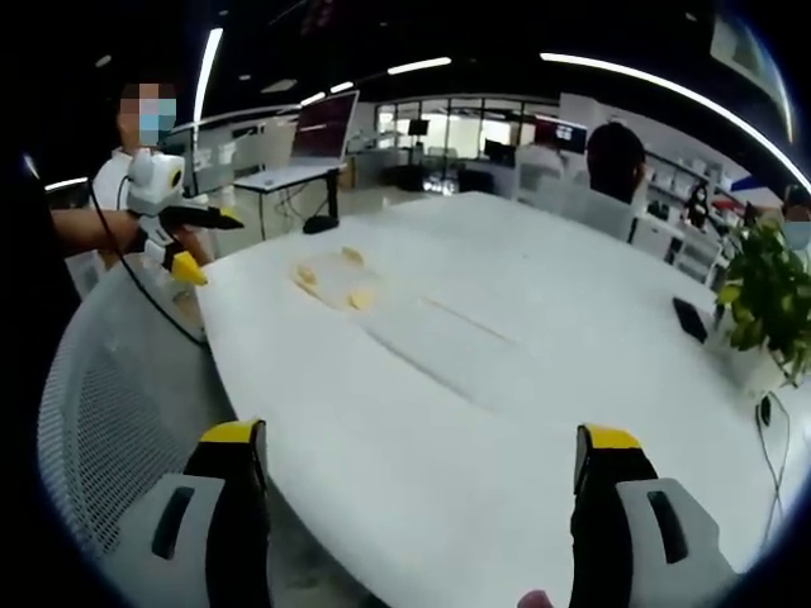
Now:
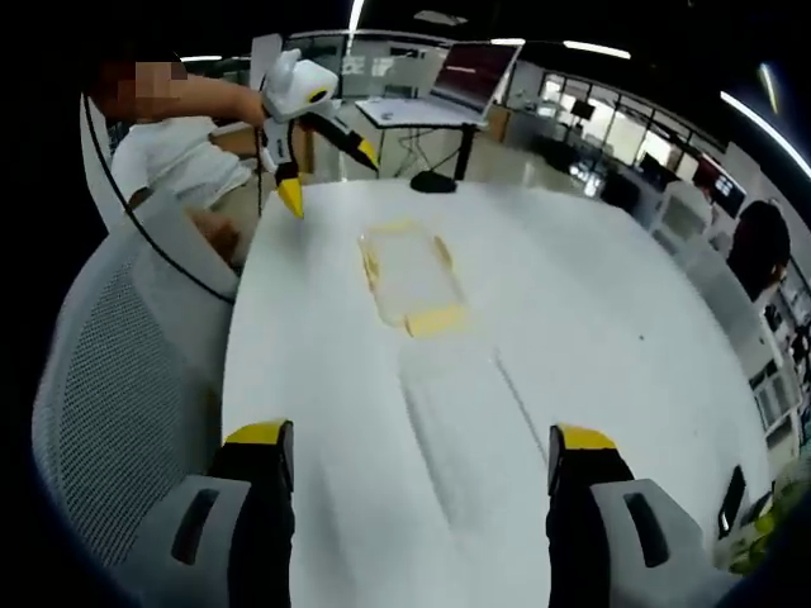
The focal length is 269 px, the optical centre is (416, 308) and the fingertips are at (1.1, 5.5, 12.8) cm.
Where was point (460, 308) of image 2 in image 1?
[384, 283]
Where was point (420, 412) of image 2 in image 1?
[394, 345]
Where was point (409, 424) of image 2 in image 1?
[393, 355]
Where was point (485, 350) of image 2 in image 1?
[416, 298]
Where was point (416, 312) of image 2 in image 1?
[355, 293]
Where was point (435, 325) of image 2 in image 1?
[375, 298]
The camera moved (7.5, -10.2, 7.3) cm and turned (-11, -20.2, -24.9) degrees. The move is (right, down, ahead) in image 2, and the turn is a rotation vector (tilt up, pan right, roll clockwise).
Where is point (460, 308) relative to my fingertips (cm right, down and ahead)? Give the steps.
Same point in image 1: (384, 283)
Lens distortion: small
With the camera's turn undone = (384, 283) rotated by (11, 20.2, 24.9) degrees = (505, 238)
Parallax in y = 238 - 308 = -70 px
Pixels from centre = 238 - 308 = -70 px
Depth = (focal length · move down - pixels from centre · move ahead) / parallax = (269 · (-10.2) - (-70) · 7.3) / (-70) = (-2743.8 - (-511)) / (-70) = -2232.8 / (-70) = 31.9 cm
Right of the camera = (x - centre x) · depth / focal length = (460 - 416) · 31.9 / 269 = 5.2 cm
Down from the camera = (y - centre y) · depth / focal length = (308 - 308) · 31.9 / 269 = 0.0 cm
From the fingertips = (right, down, depth) - fingertips = (5.2, 0.0, 31.9) - (1.1, 5.5, 12.8) = (4.1, -5.5, 19.1) cm
Would the fingertips close on that exact spot? no
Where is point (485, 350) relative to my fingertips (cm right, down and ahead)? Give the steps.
Same point in image 1: (416, 298)
Lens distortion: small
With the camera's turn undone = (416, 298) rotated by (11, 20.2, 24.9) degrees = (530, 267)
Parallax in y = 267 - 350 = -83 px
Pixels from centre = 267 - 308 = -41 px
Depth = (focal length · move down - pixels from centre · move ahead) / parallax = (269 · (-10.2) - (-41) · 7.3) / (-83) = (-2743.8 - (-299.3)) / (-83) = -2444.5 / (-83) = 29.5 cm
Right of the camera ≈ 7.8 cm
Down from the camera ≈ 4.7 cm
From the fingertips = (right, down, depth) - fingertips = (7.8, 4.7, 29.5) - (1.1, 5.5, 12.8) = (6.7, -0.8, 16.7) cm
Would the fingertips close on that exact spot? no
